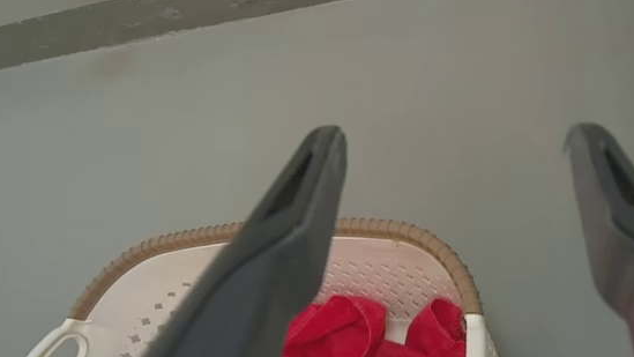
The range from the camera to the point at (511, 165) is 460 mm.
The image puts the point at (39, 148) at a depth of 794 mm.
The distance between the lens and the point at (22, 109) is 859 mm.
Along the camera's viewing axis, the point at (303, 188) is 94 mm out.
